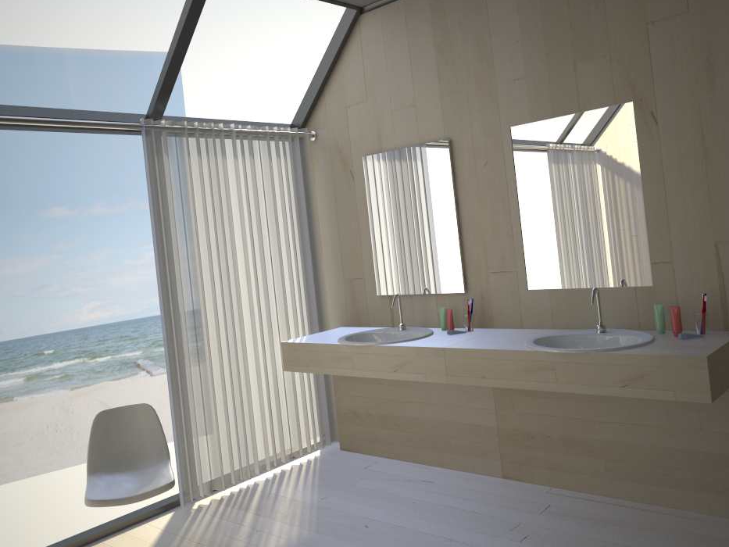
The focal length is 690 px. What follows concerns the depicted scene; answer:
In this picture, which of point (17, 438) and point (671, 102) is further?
point (17, 438)

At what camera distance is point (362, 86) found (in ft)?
13.9

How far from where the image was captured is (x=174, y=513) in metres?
3.78

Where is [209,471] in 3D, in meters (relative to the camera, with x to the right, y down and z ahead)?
(-0.85, 1.08, 3.88)

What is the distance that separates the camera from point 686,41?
2968 millimetres

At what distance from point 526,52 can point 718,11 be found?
92 centimetres

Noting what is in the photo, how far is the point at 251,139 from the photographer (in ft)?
13.7

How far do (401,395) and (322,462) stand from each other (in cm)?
68

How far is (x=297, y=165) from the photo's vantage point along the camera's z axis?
176 inches

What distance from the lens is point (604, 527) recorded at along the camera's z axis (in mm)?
3030

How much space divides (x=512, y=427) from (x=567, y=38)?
6.53 feet

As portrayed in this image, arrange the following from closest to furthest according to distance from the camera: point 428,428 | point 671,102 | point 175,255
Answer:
point 671,102, point 175,255, point 428,428

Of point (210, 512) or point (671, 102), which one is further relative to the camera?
point (210, 512)

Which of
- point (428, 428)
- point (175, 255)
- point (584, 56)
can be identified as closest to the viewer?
point (584, 56)

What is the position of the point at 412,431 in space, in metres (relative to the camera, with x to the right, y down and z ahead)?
(0.28, 0.92, 4.11)

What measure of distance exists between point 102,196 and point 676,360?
1258cm

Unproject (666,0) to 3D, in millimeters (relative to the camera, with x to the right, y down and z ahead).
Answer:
(1348, -1219, 3003)

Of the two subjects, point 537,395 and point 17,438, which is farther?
point 17,438

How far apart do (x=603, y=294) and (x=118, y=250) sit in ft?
38.8

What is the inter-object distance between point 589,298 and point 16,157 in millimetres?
12071

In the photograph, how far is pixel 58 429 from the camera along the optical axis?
1303 centimetres

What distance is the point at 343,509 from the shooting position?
3.55 meters

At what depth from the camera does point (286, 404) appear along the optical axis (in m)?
4.30
